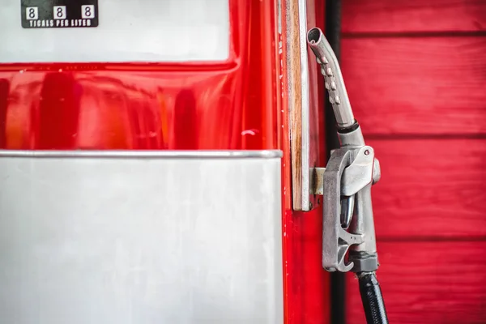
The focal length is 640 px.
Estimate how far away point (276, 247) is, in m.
0.95
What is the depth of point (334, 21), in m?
1.29
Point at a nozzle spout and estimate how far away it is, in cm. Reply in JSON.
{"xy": [331, 78], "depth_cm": 102.3}
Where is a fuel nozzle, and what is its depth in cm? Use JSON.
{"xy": [346, 178], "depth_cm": 100.8}
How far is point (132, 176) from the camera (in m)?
0.96
